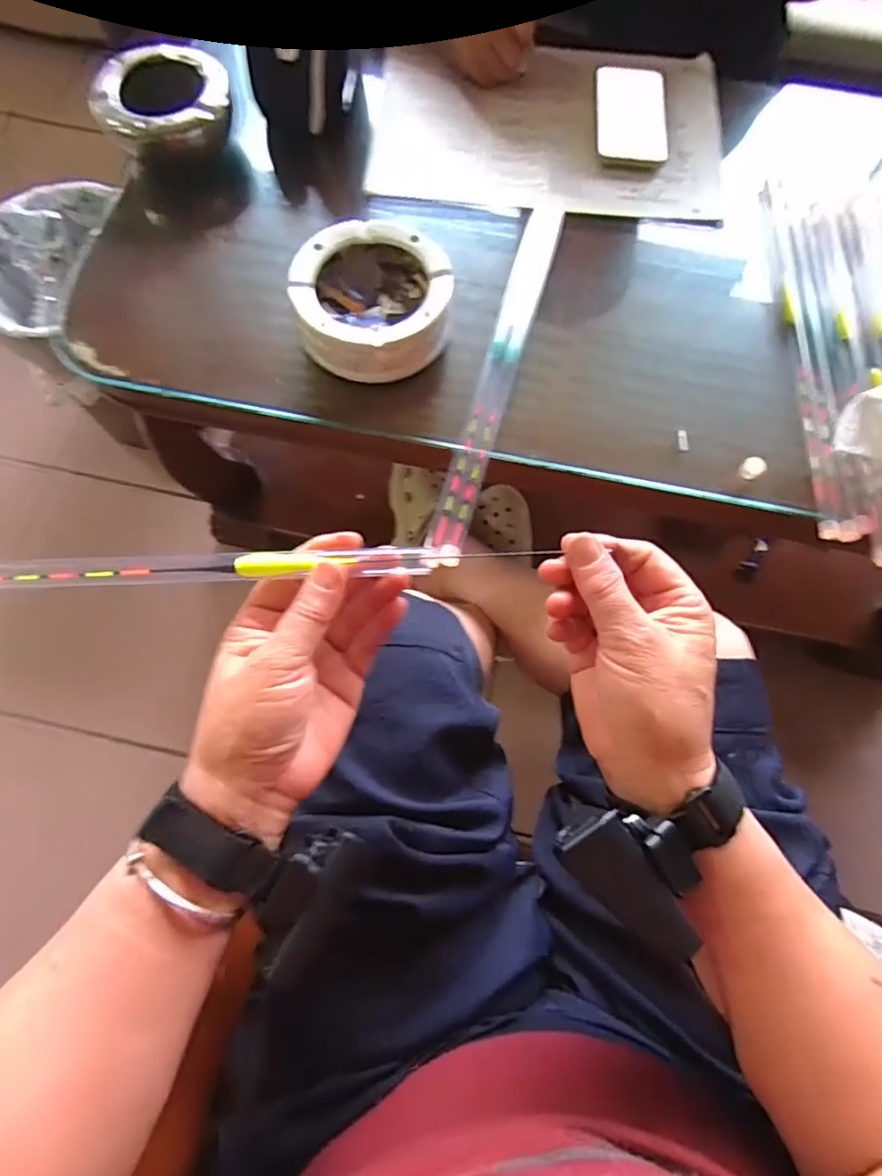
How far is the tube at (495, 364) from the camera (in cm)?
53.2
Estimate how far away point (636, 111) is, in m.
0.648
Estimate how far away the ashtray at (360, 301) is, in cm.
52.4
